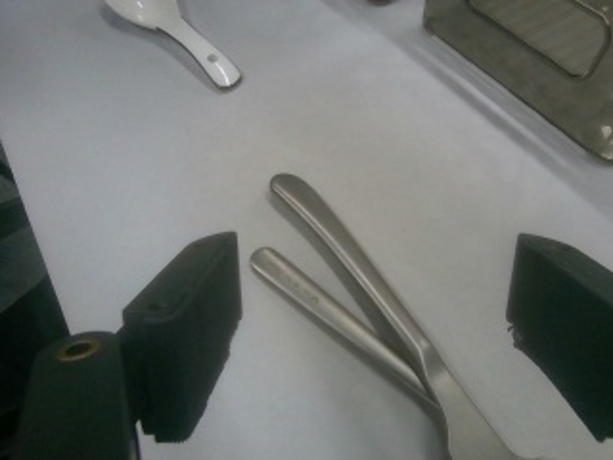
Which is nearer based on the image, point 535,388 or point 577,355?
point 577,355

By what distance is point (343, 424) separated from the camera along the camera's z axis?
0.497ft

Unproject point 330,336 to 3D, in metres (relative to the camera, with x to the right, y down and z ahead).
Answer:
(0.010, 0.043, 0.169)

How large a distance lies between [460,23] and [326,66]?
0.082 metres

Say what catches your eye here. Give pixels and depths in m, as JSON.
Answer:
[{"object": "white tabletop", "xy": [104, 144], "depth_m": 0.233}]

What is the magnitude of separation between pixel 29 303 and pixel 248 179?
0.495 ft

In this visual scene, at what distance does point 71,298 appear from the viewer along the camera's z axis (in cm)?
18.7

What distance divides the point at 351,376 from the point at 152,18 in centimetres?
25.3

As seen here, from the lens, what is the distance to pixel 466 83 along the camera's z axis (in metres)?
0.238

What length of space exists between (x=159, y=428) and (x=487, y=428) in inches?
4.59

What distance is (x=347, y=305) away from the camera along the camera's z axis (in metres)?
0.175

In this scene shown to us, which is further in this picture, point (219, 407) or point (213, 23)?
point (213, 23)

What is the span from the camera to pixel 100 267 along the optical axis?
0.194m

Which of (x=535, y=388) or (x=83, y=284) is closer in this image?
(x=535, y=388)

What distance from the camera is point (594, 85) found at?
0.181 m

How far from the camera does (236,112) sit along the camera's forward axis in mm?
239

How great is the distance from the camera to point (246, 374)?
0.164 m

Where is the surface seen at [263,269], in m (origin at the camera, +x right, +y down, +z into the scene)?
(-0.019, 0.017, 0.185)
